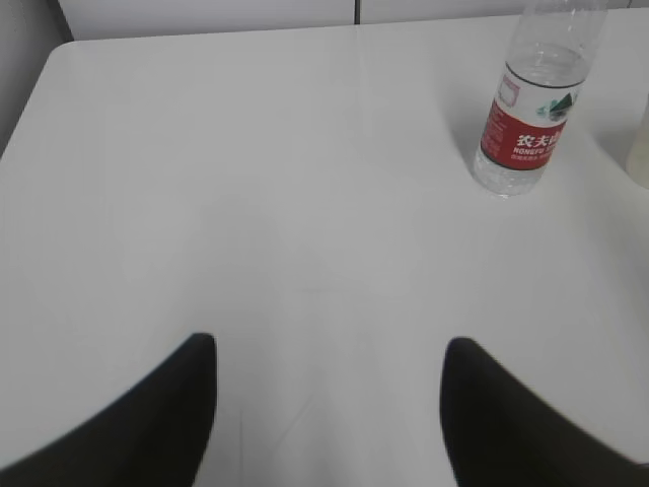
Query: Check: the spot at pixel 73,324 nearer than 20 centimeters to camera? Answer yes or no.
Result: No.
Query: Quick one: depth of the bottle at 527,121? (in cm) Reply in plain English.
Result: Estimated at 39.8 centimeters.
Query: Determine whether the spot at pixel 297,138 or the spot at pixel 533,46 is closer to the camera. Reply in plain English.
Result: The spot at pixel 533,46 is in front.
Query: What depth would a depth sensor at the camera report for the spot at pixel 430,233? (in cm) Reply in plain English.
Result: That's 43.7 centimeters.
Query: What distance separates the spot at pixel 437,309 from the camera? (in cm) Reply in plain English.
Result: The camera is 38.7 centimeters from the spot at pixel 437,309.
Query: Guess how far the spot at pixel 589,378 is from the lens. (in cm) Reply in plain English.
Result: It's about 35.0 centimeters away.
